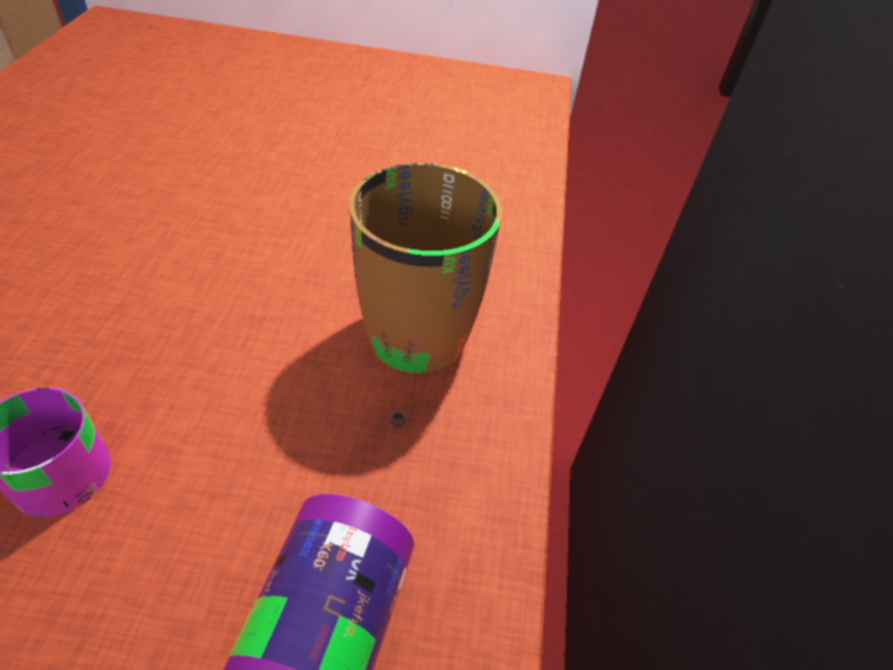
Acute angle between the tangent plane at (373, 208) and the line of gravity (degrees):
1°
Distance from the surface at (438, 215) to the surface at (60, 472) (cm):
28.6 centimetres
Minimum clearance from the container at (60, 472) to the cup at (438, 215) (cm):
17.8 centimetres
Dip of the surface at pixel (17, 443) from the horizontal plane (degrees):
89°
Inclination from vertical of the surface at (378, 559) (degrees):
51°
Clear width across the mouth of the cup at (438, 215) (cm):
9.0 centimetres
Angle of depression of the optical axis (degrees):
47°
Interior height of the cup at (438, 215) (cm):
12.0 centimetres
